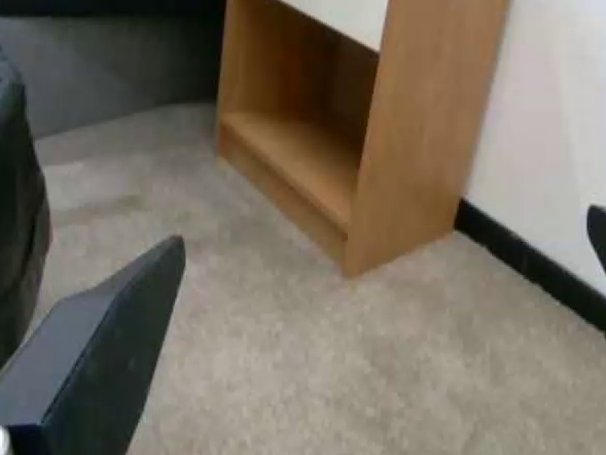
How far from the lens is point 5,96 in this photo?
1.281ft

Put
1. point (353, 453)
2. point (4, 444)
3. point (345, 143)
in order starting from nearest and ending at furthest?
point (4, 444) → point (353, 453) → point (345, 143)

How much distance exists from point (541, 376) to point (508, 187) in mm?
298

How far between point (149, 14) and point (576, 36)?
2.505ft

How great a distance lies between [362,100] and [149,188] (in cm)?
49.0

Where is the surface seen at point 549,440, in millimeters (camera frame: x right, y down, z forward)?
(313, 202, 629)

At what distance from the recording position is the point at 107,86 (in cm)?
104.0

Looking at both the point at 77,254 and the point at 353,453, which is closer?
the point at 353,453

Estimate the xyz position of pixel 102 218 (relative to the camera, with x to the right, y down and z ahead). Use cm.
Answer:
(-30.6, -1.2, 81.1)

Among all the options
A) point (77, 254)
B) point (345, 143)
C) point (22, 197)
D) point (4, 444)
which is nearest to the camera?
point (4, 444)

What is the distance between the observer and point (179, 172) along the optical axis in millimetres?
969

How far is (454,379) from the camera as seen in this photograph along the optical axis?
0.681 metres

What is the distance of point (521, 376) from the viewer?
0.712 meters

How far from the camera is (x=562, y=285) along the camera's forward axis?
86.2cm

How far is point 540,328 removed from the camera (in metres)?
0.804

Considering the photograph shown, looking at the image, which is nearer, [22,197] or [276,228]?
[22,197]

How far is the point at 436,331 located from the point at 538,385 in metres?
0.152

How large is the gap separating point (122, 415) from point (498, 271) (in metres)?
0.902

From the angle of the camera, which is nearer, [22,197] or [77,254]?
[22,197]

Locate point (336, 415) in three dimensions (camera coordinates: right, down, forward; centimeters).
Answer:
(4.2, 16.3, 60.4)

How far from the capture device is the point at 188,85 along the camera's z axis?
1235mm

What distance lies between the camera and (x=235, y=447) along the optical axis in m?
0.549

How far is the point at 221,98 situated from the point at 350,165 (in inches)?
10.75
